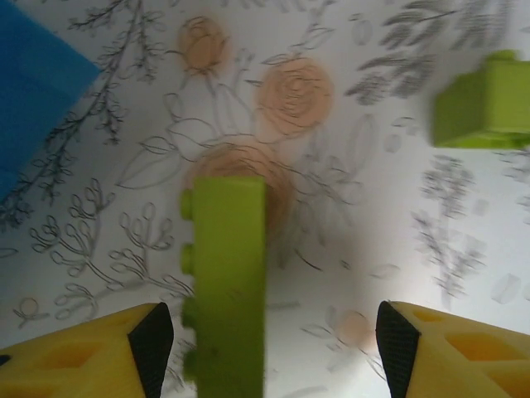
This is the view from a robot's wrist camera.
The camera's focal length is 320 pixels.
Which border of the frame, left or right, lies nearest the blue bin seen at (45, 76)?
left
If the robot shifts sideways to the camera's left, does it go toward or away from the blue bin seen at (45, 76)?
toward
